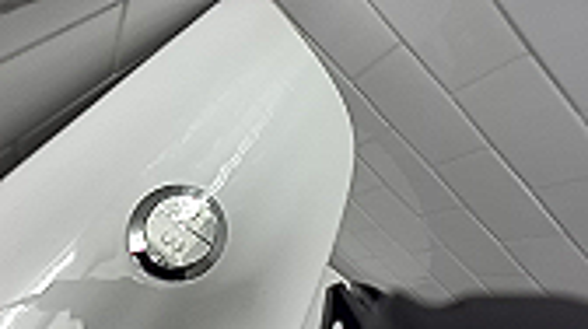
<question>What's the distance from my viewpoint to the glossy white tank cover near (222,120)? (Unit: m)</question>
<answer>Estimated at 0.227 m.</answer>
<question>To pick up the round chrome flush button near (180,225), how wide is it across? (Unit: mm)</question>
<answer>About 55 mm across.</answer>
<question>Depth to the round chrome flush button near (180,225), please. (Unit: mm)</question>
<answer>193 mm.</answer>
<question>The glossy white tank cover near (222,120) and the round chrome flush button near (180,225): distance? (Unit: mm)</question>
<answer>Estimated: 80 mm.</answer>
